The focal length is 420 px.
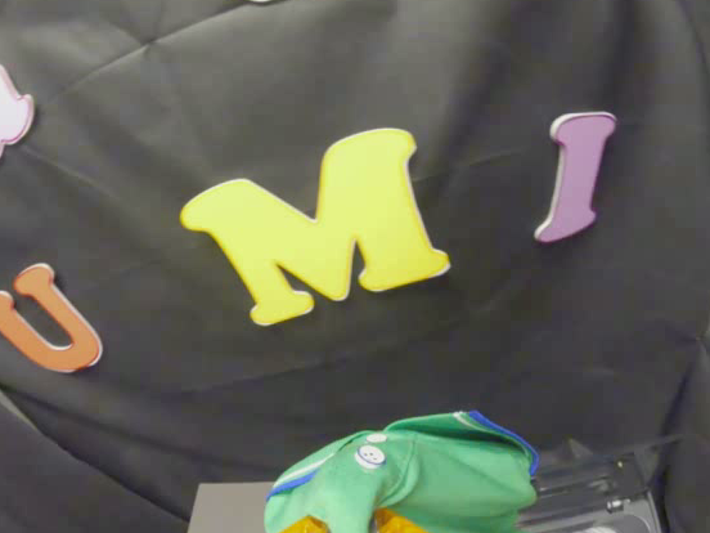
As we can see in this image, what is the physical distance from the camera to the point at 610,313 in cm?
82.8

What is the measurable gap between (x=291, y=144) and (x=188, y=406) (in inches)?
28.94

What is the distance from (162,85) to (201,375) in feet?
2.20

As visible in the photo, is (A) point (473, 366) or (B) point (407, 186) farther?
(A) point (473, 366)

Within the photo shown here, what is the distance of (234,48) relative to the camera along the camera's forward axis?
46.3 cm

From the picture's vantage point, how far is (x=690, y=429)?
27.87 inches

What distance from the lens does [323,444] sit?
1039mm

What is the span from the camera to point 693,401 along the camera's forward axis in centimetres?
70.2

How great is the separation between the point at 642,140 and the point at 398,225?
0.48 m

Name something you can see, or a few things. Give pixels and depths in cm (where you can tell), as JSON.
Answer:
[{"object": "small round pale badge", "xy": [368, 456]}, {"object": "green garment", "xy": [443, 489]}, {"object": "pale bench", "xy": [224, 522], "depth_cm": 50.7}]

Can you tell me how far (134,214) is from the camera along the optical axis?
593 mm

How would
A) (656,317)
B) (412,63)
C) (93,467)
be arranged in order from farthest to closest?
1. (93,467)
2. (656,317)
3. (412,63)

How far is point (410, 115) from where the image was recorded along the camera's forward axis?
53.8 centimetres

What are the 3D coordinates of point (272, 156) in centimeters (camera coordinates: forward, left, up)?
(56.2, 11.5, 18.3)

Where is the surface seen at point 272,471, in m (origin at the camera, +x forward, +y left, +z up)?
(1.104, 0.261, -0.709)

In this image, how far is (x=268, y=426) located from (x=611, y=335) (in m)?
0.91

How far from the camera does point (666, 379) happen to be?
781mm
